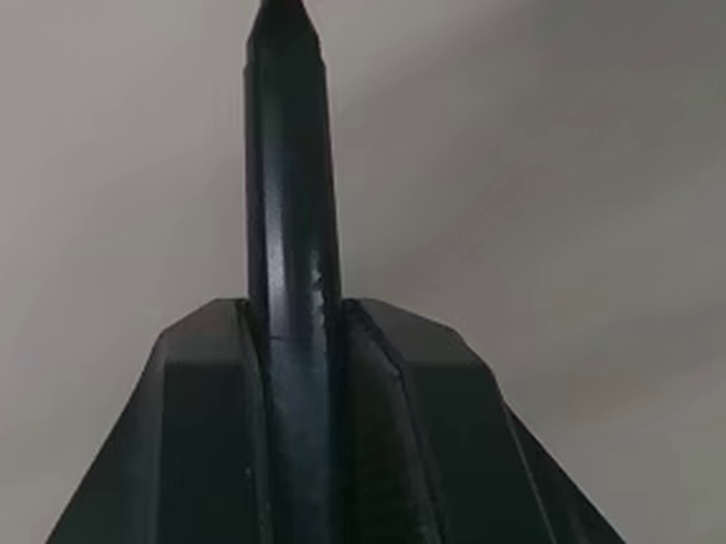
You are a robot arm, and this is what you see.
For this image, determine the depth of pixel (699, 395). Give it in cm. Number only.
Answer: 17.2
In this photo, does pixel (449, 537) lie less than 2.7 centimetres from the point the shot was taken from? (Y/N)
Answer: N.
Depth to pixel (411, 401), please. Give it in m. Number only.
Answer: 0.076
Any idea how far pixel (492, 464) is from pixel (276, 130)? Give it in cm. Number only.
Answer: 4.3
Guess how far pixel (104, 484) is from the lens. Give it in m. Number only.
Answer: 0.070
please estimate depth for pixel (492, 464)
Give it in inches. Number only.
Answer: 2.8
